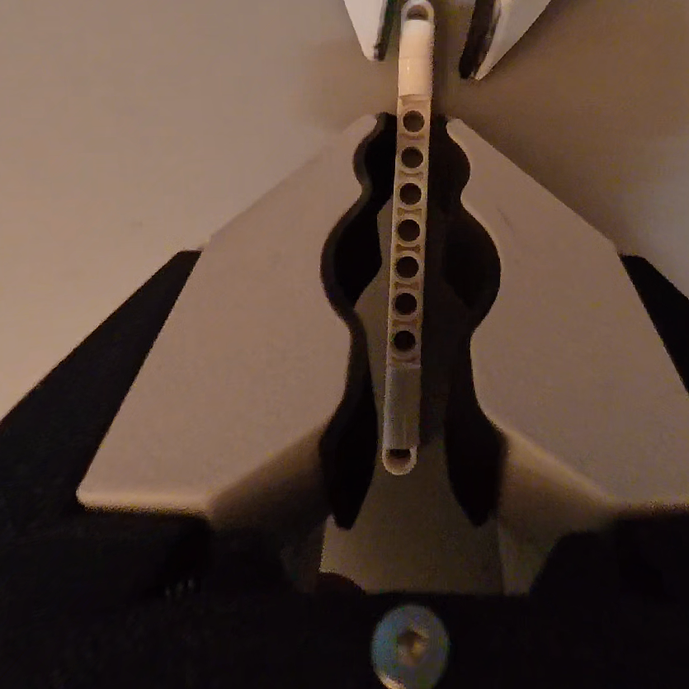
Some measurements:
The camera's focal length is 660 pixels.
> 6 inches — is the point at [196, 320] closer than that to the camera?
yep
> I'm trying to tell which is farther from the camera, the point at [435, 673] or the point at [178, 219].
the point at [178, 219]
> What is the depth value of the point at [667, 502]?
2.6 inches
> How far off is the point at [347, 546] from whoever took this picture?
6.4 inches
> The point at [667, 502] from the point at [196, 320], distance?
2.3 inches
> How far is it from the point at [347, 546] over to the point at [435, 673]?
4.2 inches
